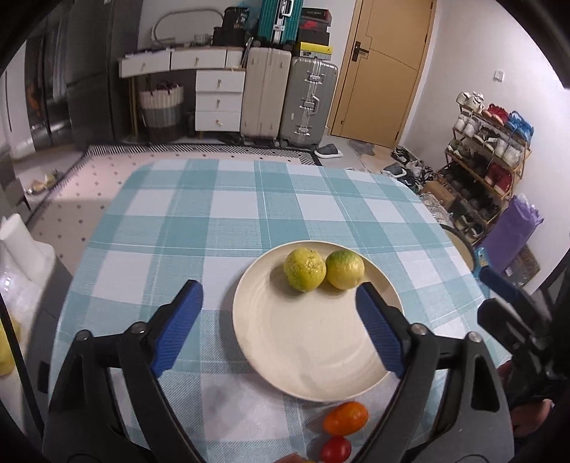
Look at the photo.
Seen from the camera, which is farther off, the point at (155, 197) or the point at (338, 146)?
A) the point at (155, 197) B) the point at (338, 146)

B) the point at (338, 146)

Which is farther away in this picture, the point at (253, 100) or the point at (351, 190)?
A) the point at (253, 100) B) the point at (351, 190)

A) the point at (253, 100)

Is the point at (332, 297) less than 660 mm out from the lens?
A) No B) Yes

B) Yes

